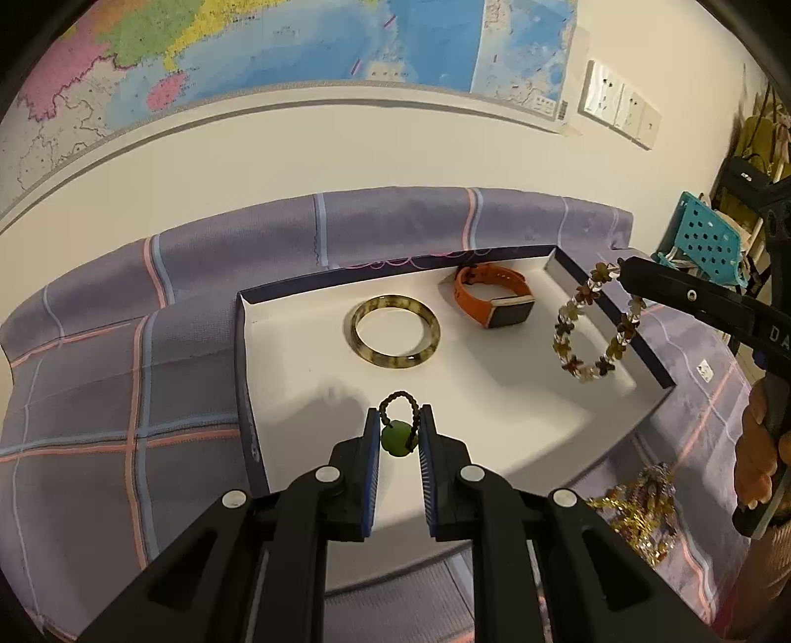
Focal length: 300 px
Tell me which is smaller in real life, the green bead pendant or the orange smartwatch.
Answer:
The green bead pendant
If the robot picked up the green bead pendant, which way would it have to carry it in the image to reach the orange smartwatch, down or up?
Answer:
Up
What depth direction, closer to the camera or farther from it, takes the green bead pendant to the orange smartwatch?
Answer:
Farther
